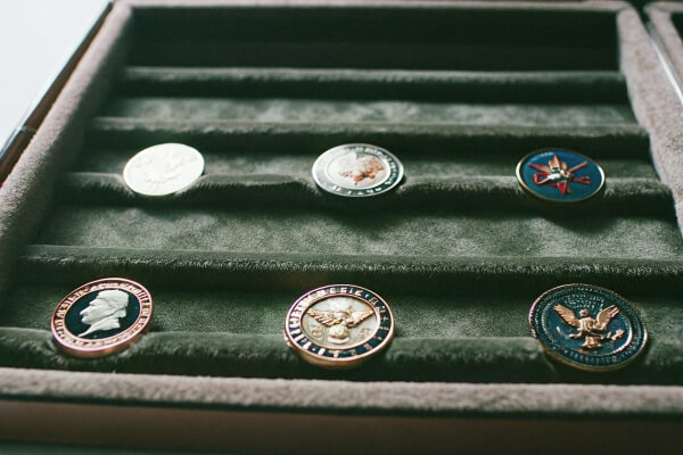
- The silver coin @ [358, 171] — depth?
- approx. 36.2 cm
- how big is the profile portrait on coin @ [101, 317] lengthwise
- approx. 3.9 cm
- What does the round coin @ [587, 328] measure lengthwise?
- approx. 4.4 cm
- How long do you think the silver coin @ [358, 171] is?
- approx. 3.9 cm
